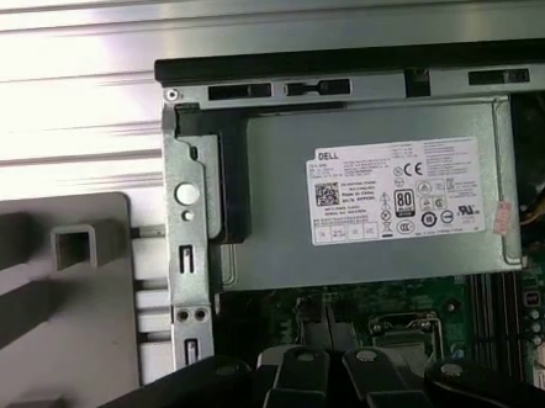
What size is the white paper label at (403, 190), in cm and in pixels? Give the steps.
True size ~ 7.7 cm
Edge pixels: (308, 198), (479, 184)
Apparent size = sqrt((479 - 308)**2 + (198 - 184)**2) = 172 px
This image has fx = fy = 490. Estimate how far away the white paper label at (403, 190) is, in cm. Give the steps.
Depth = focal length * true size / apparent size = 490 * 7.7 / 172 = 21.9 cm
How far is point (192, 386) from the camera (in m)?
0.10
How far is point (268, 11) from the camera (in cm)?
37.8
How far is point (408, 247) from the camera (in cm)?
21.6
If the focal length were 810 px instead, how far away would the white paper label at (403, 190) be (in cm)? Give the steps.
Depth = focal length * true size / apparent size = 810 * 7.7 / 172 = 36.3 cm
